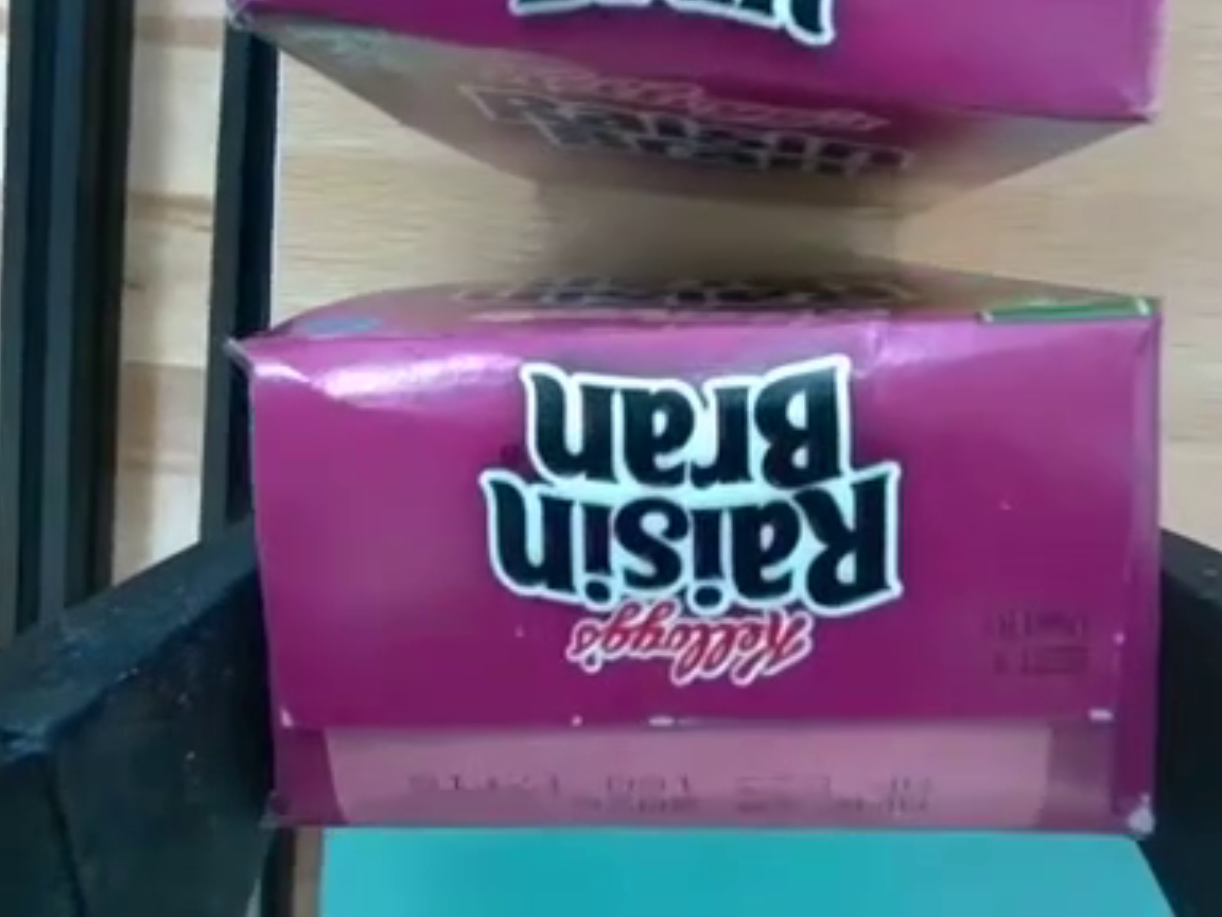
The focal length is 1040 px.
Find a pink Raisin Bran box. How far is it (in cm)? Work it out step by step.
Location: (708, 536)
Edges: (263, 545), (1154, 555)
Apparent size = sqrt((1154 - 263)^2 + (555 - 545)^2) = 891 px
Real size: about 6.6 cm
Depth = focal length * real size / apparent size = 1040 * 6.6 / 891 = 7.7 cm
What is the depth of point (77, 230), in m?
0.25
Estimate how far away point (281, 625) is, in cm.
7.9
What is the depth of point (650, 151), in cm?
12.5
